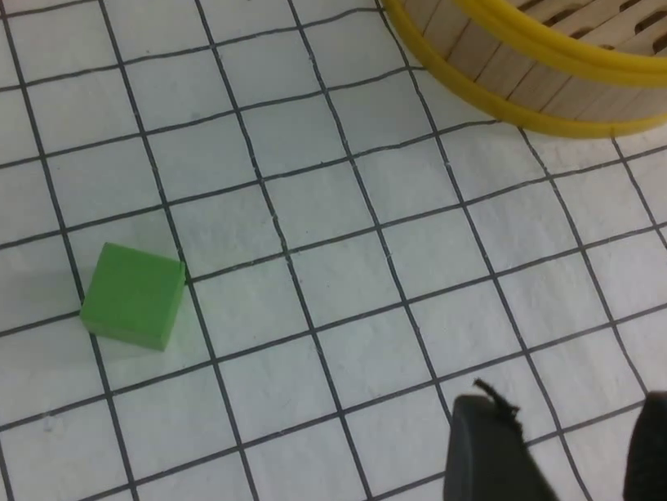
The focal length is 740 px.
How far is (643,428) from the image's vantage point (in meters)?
0.117

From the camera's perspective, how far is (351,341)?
1.150 ft

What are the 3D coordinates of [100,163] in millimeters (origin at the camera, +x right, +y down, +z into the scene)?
(-113, -42, 353)

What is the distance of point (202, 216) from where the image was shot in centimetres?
35.5

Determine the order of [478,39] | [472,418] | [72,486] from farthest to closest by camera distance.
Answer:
[478,39] → [72,486] → [472,418]

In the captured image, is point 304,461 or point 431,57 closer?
point 304,461

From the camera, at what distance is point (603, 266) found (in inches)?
15.58

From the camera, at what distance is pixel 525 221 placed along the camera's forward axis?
0.395 metres

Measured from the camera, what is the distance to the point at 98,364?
12.62 inches

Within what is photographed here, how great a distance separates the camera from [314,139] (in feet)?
1.261

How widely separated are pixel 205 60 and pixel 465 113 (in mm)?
143

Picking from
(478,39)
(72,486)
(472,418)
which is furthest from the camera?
(478,39)

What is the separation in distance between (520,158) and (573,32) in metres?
0.074

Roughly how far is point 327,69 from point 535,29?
109 millimetres

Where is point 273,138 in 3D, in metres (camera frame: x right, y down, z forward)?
(-0.031, -0.058, 0.378)

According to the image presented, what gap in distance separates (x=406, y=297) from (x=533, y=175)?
0.339 ft

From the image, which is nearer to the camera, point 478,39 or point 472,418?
point 472,418

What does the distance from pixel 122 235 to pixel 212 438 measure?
0.104m

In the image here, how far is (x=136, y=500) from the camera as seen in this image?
305mm

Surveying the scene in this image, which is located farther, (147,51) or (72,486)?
(147,51)

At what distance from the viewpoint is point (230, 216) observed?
0.358 metres

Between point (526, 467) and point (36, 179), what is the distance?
1.005ft

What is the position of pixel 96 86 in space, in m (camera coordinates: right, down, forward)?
(-0.119, -0.083, 0.366)
